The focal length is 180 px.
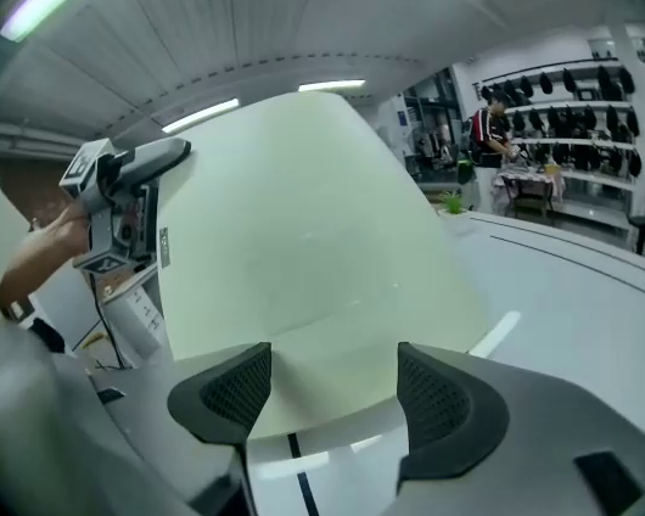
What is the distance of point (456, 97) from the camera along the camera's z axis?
462.5 cm

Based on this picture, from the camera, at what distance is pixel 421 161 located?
4.807 metres

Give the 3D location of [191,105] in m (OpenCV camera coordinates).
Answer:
(-2.074, -2.336, 2.001)

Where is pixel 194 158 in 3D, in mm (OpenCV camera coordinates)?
(-134, -101, 155)

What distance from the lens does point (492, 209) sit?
1653 millimetres

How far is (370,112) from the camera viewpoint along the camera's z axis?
403.9cm

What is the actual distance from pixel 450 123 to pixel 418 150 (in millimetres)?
2563

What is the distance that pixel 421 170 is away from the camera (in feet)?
16.042

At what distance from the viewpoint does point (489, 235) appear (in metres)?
0.289

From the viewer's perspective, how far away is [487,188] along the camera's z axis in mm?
1554

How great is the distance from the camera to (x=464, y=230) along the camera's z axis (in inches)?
12.41

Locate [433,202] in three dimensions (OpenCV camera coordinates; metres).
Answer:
(2.122, -1.058, 3.063)

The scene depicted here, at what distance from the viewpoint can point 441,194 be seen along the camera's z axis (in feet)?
10.506
